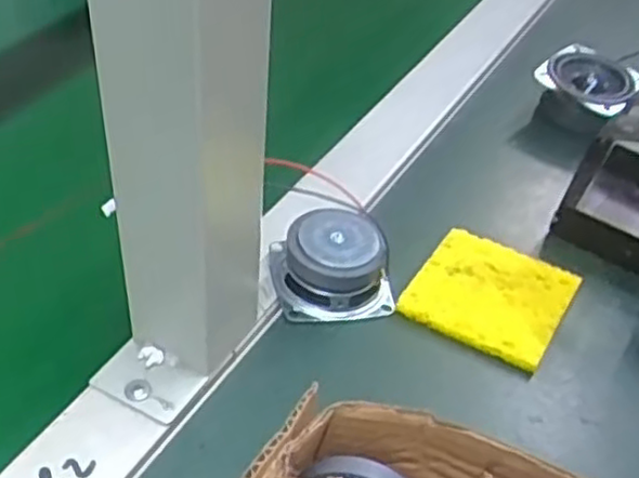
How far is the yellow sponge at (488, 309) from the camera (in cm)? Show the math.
Edges: (419, 268), (557, 330)
Real size: about 6.9 cm
Apparent size = sqrt((557 - 419)^2 + (330 - 268)^2) = 151 px
Focal length: about 780 px
Distance = focal length * real size / apparent size = 780 * 6.9 / 151 = 35.6 cm
